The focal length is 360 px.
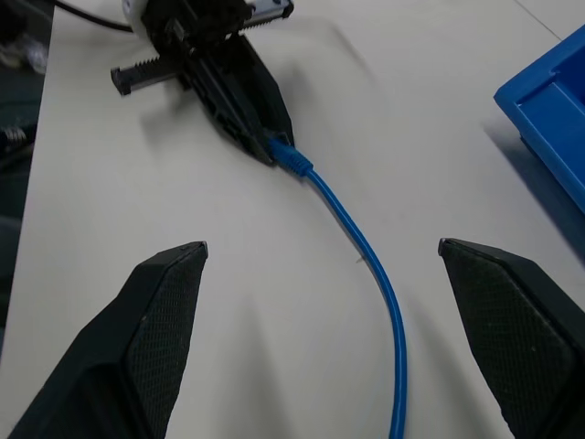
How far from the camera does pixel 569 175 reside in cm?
16.9

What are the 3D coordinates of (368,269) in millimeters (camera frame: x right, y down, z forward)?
(41, 26, 185)

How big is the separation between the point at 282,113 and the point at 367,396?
0.508 feet

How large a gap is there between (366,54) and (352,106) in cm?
5.8

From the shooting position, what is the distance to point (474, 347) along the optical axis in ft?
0.279

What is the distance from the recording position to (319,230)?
0.642 feet

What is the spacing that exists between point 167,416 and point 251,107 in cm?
17.3

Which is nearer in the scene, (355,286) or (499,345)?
(499,345)

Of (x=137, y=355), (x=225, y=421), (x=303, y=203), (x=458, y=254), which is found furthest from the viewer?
(x=303, y=203)

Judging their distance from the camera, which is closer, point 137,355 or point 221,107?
point 137,355

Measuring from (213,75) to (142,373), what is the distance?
0.614 feet

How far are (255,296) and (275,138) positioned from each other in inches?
3.61

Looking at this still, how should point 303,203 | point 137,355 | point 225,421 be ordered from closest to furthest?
point 137,355
point 225,421
point 303,203

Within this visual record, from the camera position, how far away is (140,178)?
21.0 cm

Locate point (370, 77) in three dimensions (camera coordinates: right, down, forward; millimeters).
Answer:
(58, -100, 253)

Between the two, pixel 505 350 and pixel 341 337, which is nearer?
pixel 505 350

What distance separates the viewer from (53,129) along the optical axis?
230 millimetres

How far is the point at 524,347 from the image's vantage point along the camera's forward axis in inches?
2.65

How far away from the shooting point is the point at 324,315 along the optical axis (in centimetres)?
17.2

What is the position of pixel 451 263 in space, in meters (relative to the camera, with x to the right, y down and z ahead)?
(0.045, 0.012, 0.098)

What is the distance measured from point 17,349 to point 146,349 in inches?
5.81

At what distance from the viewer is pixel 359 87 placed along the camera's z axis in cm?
24.7

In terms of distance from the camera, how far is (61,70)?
0.837 feet
